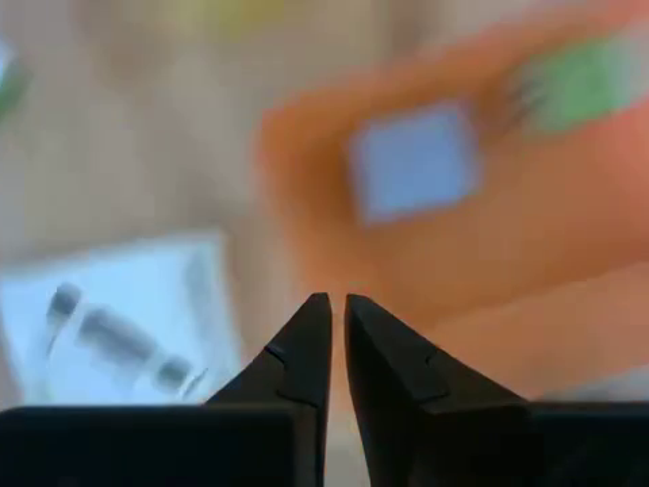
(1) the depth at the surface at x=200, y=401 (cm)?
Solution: Approx. 22.2 centimetres.
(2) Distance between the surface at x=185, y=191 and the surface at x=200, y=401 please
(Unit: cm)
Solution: Approx. 10.7 centimetres.
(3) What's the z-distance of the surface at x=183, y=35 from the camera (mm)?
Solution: Approx. 211 millimetres.
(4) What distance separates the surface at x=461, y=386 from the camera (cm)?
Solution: Approx. 6.4 centimetres.
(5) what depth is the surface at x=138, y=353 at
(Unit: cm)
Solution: Approx. 21.8 centimetres.
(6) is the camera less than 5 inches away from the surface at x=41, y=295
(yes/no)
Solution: No.
